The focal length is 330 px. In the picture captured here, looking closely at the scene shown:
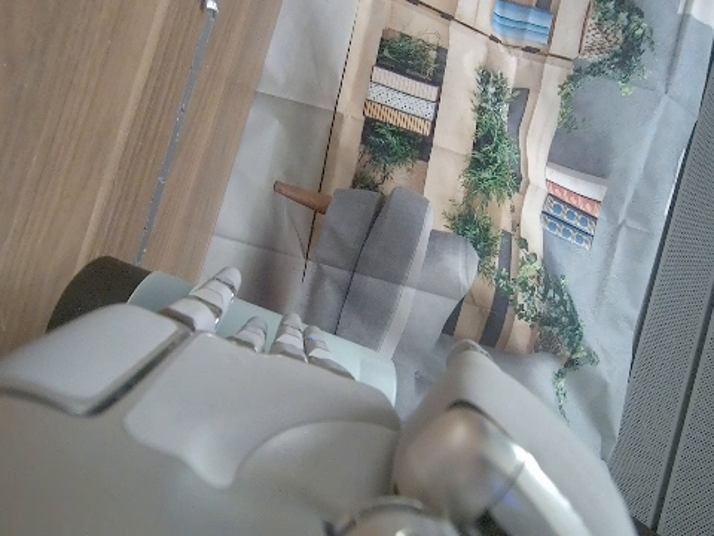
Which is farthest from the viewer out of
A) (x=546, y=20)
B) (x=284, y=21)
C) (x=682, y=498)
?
(x=682, y=498)

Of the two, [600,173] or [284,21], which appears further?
[600,173]

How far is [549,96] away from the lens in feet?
2.264

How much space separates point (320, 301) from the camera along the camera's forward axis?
618mm

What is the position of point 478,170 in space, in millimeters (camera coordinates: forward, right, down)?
(627, 226, -167)

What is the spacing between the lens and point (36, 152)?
15.7 cm

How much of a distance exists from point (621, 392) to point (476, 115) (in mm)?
600

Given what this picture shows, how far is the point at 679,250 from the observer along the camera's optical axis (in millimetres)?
1136

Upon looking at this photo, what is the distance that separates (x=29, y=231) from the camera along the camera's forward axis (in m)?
0.166

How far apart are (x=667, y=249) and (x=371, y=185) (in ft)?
3.813

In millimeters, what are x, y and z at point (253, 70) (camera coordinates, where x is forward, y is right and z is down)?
(526, -162, -285)

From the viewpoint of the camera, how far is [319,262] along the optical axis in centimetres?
61.9

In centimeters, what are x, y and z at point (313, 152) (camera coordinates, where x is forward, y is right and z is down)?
(59.8, -7.9, -19.1)

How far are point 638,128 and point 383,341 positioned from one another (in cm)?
66.0

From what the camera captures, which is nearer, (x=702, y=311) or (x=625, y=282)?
(x=625, y=282)

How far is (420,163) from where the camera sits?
607mm

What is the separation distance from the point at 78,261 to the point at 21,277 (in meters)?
0.043

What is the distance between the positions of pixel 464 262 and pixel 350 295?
0.217 metres

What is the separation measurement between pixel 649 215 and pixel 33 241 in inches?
38.29

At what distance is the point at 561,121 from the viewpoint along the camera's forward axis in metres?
0.693

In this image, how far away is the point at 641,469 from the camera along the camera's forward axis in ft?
3.662

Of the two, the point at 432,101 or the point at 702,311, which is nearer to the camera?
the point at 432,101

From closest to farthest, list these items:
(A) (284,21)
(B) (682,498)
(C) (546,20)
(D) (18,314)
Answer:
(D) (18,314)
(A) (284,21)
(C) (546,20)
(B) (682,498)
